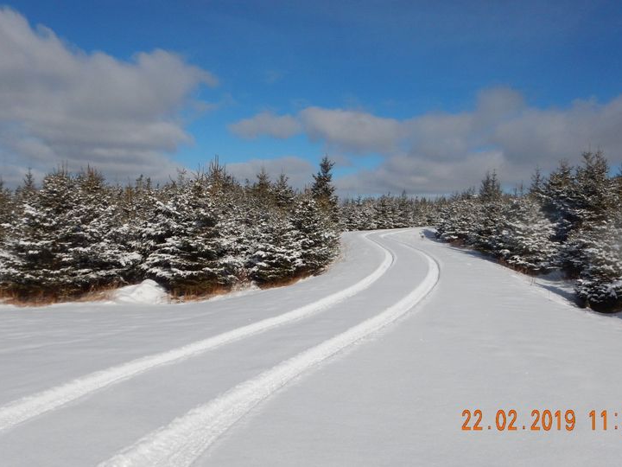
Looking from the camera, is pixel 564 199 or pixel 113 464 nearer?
pixel 113 464

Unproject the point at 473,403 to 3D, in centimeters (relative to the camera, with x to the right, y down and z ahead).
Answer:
(202, 211, 508)

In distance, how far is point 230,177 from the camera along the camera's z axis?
3761cm

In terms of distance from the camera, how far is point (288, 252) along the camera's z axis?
75.8 ft

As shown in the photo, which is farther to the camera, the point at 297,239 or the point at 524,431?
the point at 297,239

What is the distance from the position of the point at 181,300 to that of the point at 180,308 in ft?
18.7

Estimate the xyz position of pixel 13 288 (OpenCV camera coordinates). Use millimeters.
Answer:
(-15026, 2769, 20077)

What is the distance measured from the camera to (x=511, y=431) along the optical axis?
4.39 meters

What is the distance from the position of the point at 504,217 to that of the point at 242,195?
19486 mm

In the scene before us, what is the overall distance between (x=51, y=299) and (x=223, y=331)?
50.6 feet

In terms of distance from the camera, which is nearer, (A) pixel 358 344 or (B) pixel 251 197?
(A) pixel 358 344

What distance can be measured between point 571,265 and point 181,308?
2215 centimetres

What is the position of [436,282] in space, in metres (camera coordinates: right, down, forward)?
(5.20, 2.03, 16.96)

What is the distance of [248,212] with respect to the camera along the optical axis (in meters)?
27.2

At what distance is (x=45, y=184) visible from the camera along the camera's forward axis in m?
19.1

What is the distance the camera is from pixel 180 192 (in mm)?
20221

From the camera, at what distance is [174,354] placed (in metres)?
6.68

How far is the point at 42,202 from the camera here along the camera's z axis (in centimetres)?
1908

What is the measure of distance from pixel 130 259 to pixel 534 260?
24717 millimetres

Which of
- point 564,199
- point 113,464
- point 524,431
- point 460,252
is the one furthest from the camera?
point 460,252

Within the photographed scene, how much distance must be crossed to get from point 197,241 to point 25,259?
8.29 meters

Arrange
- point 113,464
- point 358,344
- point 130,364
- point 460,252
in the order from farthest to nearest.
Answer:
point 460,252 > point 358,344 > point 130,364 > point 113,464

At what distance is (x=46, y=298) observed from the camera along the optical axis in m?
19.4
